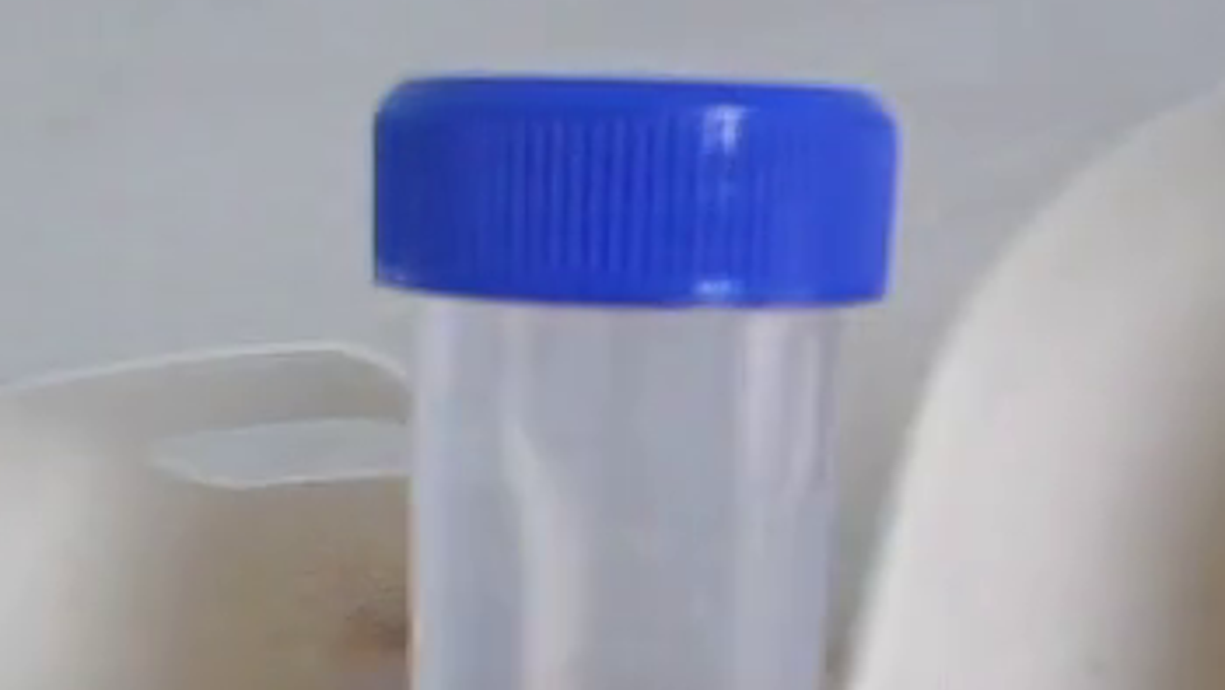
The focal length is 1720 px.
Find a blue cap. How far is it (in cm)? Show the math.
Position in the image: (607, 194)
Edge pixels: (631, 302), (637, 81)
Span in the image = √((637 − 631)² + (302 − 81)²) = 221 px
Real span ≈ 1.3 cm
Distance = focal length × real span ÷ span in the image = 1720 × 1.3 ÷ 221 = 10.1 cm
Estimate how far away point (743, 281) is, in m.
0.106
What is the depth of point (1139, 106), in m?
0.379
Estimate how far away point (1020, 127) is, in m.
0.395
